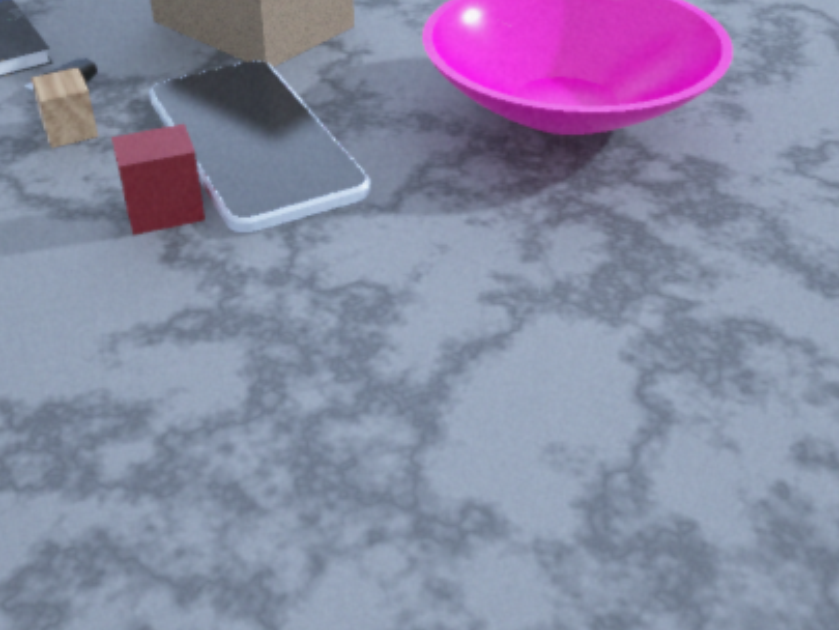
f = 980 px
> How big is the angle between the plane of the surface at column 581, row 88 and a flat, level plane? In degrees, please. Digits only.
2
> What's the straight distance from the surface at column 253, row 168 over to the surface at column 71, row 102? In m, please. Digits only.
0.103
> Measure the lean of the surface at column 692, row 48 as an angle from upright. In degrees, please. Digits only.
44
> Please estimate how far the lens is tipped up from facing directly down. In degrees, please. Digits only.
48
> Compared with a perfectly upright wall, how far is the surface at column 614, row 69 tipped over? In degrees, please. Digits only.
56
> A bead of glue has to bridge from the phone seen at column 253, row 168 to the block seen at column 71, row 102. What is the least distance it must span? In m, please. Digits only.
0.033
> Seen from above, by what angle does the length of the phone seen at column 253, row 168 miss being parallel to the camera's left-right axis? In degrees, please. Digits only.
62
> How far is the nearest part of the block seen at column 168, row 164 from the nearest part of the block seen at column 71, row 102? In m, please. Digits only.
0.065
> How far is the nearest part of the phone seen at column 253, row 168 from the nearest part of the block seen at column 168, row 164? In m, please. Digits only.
0.004
